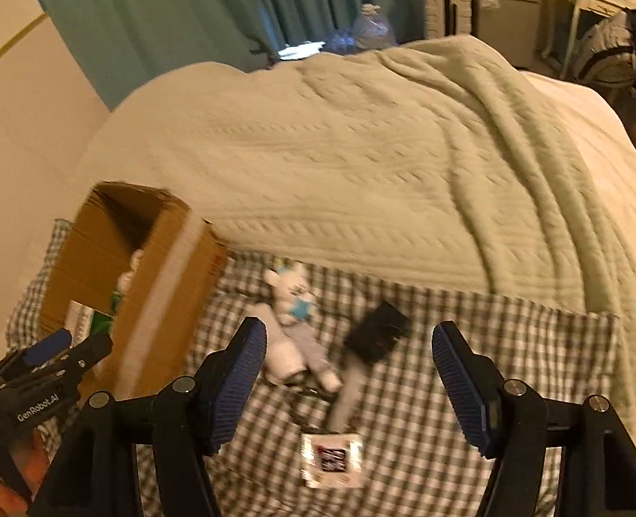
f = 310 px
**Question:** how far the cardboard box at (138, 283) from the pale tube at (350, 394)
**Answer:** 26.6 cm

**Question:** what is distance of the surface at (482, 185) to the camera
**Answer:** 38.3 cm

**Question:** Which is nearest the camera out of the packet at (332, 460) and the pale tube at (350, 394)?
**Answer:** the packet

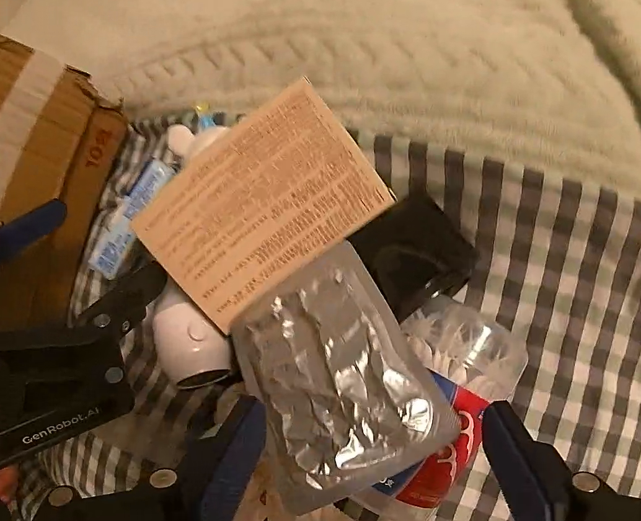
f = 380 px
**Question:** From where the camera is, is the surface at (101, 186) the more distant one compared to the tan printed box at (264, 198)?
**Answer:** yes

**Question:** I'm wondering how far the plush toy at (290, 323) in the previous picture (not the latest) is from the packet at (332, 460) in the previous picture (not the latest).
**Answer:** 17.0 cm

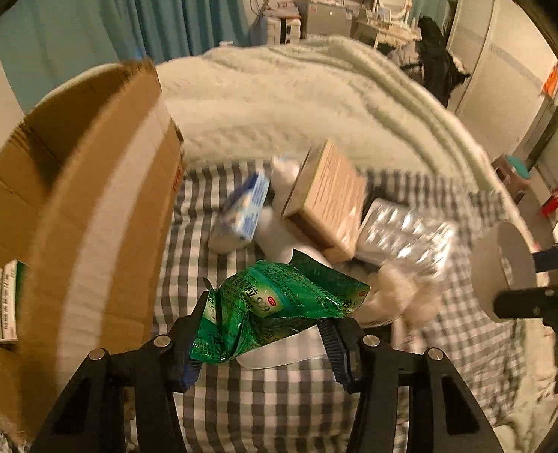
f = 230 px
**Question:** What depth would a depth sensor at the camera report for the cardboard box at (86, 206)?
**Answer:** 8.8 cm

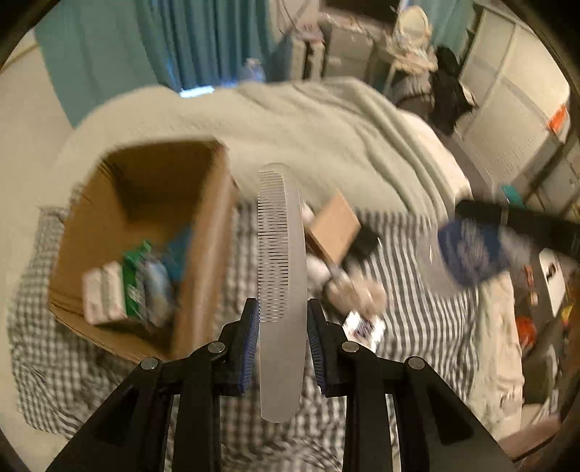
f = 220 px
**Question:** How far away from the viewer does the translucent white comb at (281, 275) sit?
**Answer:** 12.5 cm

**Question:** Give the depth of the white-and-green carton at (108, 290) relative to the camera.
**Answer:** 23.1 cm

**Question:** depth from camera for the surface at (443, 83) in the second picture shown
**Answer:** 17.4 cm

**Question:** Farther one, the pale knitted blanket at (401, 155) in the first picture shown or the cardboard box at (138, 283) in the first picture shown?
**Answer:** the pale knitted blanket

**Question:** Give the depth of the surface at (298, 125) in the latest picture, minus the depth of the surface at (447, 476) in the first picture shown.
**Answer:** 26.5 cm

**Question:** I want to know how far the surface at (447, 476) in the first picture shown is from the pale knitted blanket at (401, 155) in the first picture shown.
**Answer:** 43.7 cm

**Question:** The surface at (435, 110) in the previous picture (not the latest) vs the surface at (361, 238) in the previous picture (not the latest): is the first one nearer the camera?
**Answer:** no

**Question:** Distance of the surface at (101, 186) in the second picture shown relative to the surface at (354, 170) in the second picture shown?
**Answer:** 21.2 cm

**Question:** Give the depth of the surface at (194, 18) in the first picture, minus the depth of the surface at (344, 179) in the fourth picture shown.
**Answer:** 69.2 cm

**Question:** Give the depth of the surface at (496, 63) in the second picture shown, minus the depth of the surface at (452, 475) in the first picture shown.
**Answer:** -8.3 cm

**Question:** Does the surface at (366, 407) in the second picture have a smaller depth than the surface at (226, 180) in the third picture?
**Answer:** yes

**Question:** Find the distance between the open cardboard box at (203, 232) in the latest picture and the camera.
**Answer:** 21.6 cm

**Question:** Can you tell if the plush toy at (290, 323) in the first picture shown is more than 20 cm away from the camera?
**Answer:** yes

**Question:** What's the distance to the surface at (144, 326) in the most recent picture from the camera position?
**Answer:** 25.8 cm

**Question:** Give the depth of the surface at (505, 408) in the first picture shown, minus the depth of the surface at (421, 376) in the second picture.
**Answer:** -5.1 cm

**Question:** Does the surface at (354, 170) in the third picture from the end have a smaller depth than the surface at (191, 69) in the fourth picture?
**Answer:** yes

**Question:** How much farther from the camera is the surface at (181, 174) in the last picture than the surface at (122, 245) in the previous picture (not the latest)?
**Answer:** 19.8 cm

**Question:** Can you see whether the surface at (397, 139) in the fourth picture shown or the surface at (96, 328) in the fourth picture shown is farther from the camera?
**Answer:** the surface at (397, 139) in the fourth picture shown

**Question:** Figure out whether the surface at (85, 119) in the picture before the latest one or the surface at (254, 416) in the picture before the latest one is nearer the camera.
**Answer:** the surface at (254, 416) in the picture before the latest one

